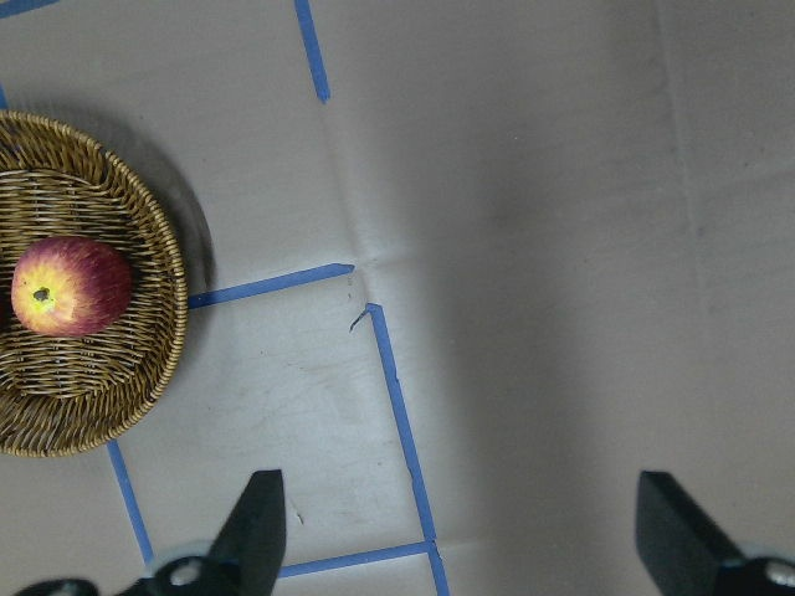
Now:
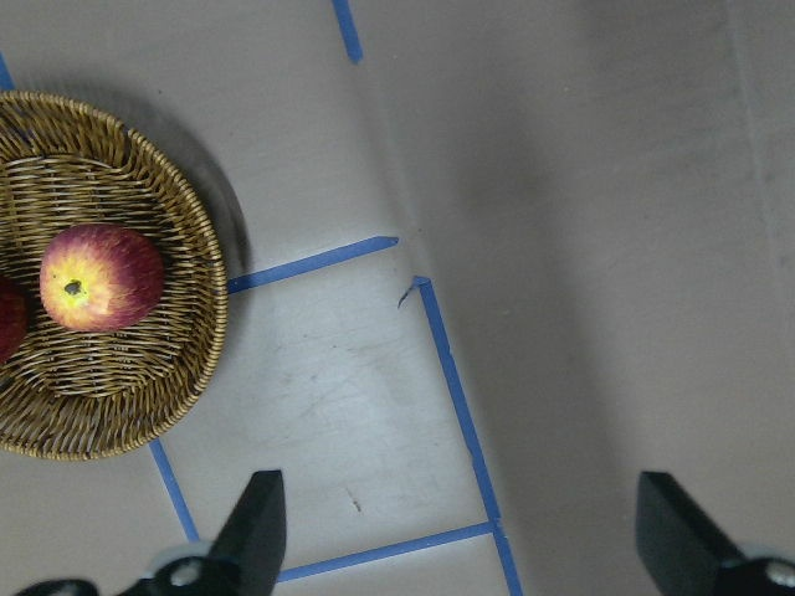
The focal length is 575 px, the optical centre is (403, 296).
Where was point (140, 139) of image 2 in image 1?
[117, 161]
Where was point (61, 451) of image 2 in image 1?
[21, 447]
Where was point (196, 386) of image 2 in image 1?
[152, 394]
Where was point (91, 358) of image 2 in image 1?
[58, 360]
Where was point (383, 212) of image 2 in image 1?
[340, 242]
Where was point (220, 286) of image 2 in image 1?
[181, 301]
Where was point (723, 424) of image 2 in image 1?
[652, 461]
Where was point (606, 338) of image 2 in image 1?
[544, 372]
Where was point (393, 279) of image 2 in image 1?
[347, 305]
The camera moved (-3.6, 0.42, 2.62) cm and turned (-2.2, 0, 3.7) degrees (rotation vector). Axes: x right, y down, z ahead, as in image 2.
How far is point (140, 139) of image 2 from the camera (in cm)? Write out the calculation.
In image 1: (117, 161)
Lens distortion: small
Without the rotation = (117, 161) rotated by (2.2, 0, -3.7) degrees = (105, 157)
Parallax in x = 105 - 140 = -35 px
Pixels from centre = 105 - 403 = -298 px
Depth = (focal length * move right - pixels from centre * move ahead) / parallax = (575 * (-3.6) - (-298) * 2.62) / (-35) = (-2070 - (-780.76)) / (-35) = -1289.24 / (-35) = 36.8 cm
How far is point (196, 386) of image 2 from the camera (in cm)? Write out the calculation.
In image 1: (152, 394)
Lens distortion: small
Without the rotation = (152, 394) rotated by (2.2, 0, -3.7) degrees = (160, 387)
Parallax in x = 160 - 196 = -36 px
Pixels from centre = 160 - 403 = -243 px
Depth = (focal length * move right - pixels from centre * move ahead) / parallax = (575 * (-3.6) - (-243) * 2.62) / (-36) = (-2070 - (-636.66)) / (-36) = -1433.34 / (-36) = 39.8 cm
